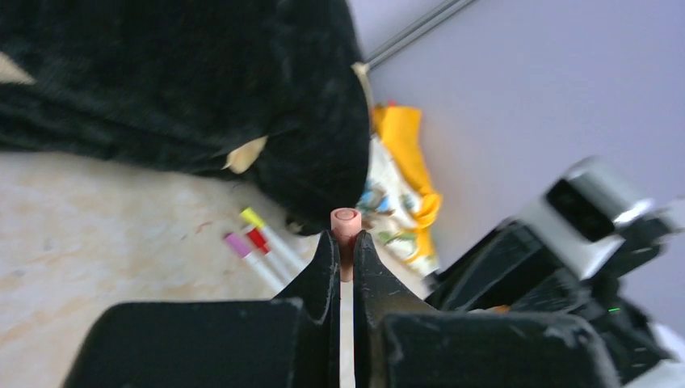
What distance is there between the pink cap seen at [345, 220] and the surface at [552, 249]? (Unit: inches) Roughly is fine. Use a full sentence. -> As the crow flies, the pink cap seen at [345, 220] to the surface at [552, 249] is 7 in.
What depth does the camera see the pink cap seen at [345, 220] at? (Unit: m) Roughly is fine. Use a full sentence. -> The camera sees the pink cap seen at [345, 220] at a depth of 0.14 m.
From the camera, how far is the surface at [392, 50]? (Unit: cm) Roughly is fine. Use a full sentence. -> The distance from the camera to the surface at [392, 50] is 84 cm.
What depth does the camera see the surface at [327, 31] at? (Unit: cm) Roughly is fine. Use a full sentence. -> Along the camera's viewing axis, the surface at [327, 31] is 33 cm out.
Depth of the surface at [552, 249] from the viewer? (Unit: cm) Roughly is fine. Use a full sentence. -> Along the camera's viewing axis, the surface at [552, 249] is 23 cm out.
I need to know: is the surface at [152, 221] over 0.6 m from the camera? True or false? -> False.
